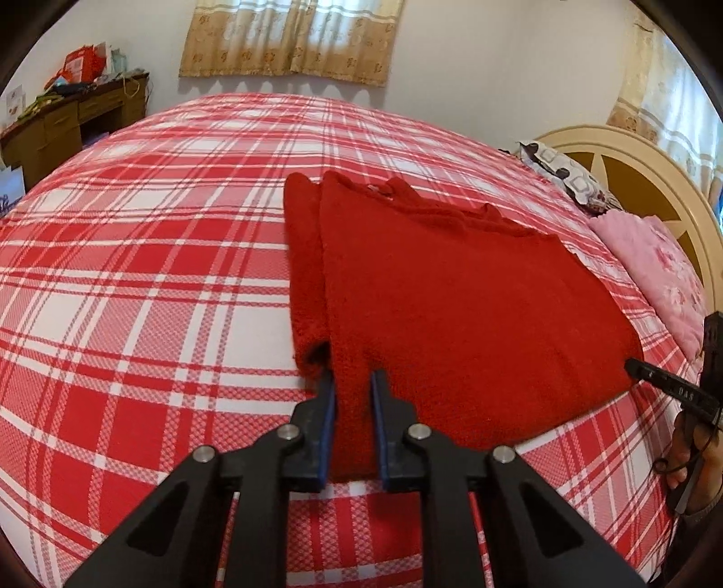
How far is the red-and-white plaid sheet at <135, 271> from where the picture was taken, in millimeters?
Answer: 153 millimeters
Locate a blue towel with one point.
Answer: not in the image
